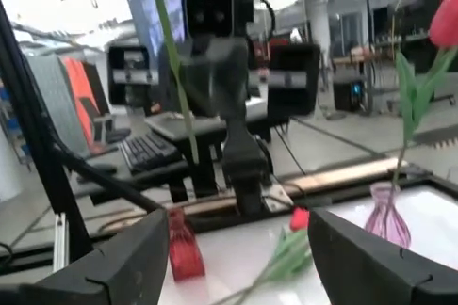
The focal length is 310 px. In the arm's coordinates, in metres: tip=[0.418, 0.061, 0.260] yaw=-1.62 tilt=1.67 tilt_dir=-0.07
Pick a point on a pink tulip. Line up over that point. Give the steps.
Pink tulip: at (457, 14)
Going straight down, the gripper lands: below the picture
Error right in the picture ≈ 0.228 m
Error up in the picture ≈ 0.197 m
Picture right, in the arm's axes = (cos(yaw), sin(yaw)) = (cos(-1.62), sin(-1.62)) = (-0.049, -0.999)
Picture up, in the arm's axes = (-sin(yaw), cos(yaw)) = (0.999, -0.049)
Move = error right × picture right + error up × picture up = 0.228 × (-0.049, -0.999) + 0.197 × (0.999, -0.049) = (0.186, -0.237) m
New position = tip + move = (0.418, 0.061) + (0.186, -0.237) = (0.604, -0.176) m
Length of the move = √(0.186² + (-0.237)²) = 0.301 m
Already lined up (within 0.02 m)? 0.301 ≥ 0.02, so no
